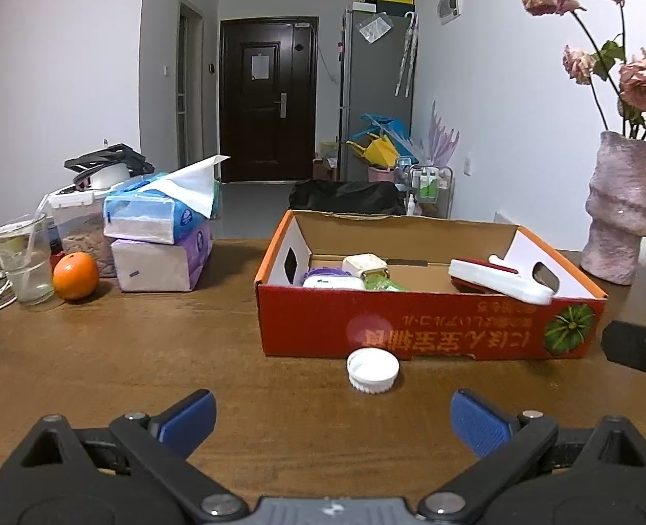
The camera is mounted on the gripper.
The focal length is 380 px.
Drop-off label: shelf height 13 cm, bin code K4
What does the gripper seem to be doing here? It seems to be getting ready to pick up an item from the table, perhaps to put it in the open box.
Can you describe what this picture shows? A two-fingered gripper faces a brown table with an open carton, tissue packs, a fruit, a glass and a vase of pink flowers, with a dark door and a fridge in the background.
Report the depth value at the point at (138, 102). Round it. Answer in a sentence. It's about 7 feet away.
How far is it from the point at (138, 102) over to the red cardboard box at (429, 323)? Round it. Answer in a sentence. My estimate is 9 feet.
As seen in the photo, which lies farther from the camera: the red cardboard box at (429, 323) or the spot at (365, 264)? Tell me briefly. Probably the spot at (365, 264).
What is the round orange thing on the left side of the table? It looks like an orange, the fruit.
Would you say the white cap at (373, 369) sits under 0.4 feet away from the camera? Answer yes or no. No
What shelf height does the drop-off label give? 13 cm
